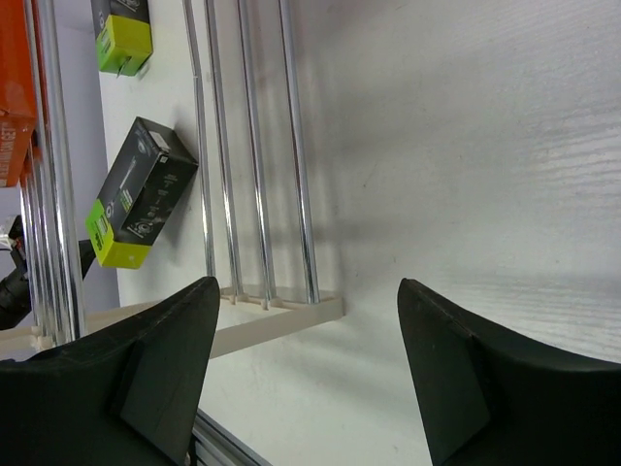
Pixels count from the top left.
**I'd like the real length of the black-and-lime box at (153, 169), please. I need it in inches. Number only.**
8.0

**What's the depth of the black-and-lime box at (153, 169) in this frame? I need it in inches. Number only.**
18.0

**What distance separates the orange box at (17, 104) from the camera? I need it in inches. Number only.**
7.1

